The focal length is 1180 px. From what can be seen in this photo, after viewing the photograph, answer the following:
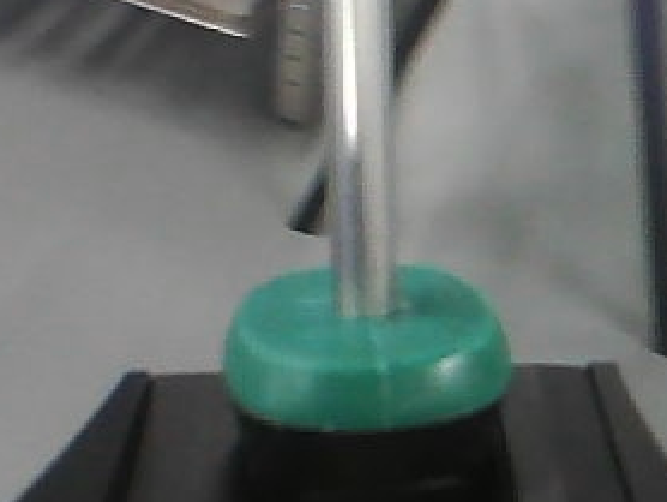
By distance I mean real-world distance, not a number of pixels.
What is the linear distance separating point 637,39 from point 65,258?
0.83m

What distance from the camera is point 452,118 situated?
195.1cm

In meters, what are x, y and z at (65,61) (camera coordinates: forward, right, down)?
(1.973, -0.446, -0.317)

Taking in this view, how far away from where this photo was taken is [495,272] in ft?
5.63

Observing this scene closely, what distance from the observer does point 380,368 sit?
0.344 feet

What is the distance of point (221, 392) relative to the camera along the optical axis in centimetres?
11.1

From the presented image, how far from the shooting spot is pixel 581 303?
1.69 m

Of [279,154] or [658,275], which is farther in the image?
[279,154]

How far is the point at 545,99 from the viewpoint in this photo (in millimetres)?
2009

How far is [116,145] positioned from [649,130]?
32.98 inches

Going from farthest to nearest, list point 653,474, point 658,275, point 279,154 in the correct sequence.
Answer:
1. point 279,154
2. point 658,275
3. point 653,474

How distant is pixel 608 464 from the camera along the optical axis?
0.10 metres

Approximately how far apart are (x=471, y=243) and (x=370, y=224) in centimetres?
165.8

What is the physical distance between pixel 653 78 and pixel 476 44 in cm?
79.8

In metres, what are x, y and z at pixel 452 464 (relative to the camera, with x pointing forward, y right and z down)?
(0.103, 0.010, 0.018)

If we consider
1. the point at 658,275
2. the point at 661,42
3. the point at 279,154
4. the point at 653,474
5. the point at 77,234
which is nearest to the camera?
the point at 653,474

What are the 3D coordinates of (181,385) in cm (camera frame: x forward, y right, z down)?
(11.4, -1.4, 1.3)

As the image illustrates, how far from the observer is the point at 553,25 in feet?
7.12

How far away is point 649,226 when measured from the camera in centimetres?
150.0

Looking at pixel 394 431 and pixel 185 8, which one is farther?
pixel 185 8

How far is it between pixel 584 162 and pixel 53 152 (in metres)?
0.84

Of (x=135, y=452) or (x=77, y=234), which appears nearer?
(x=135, y=452)

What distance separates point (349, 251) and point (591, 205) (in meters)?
1.77
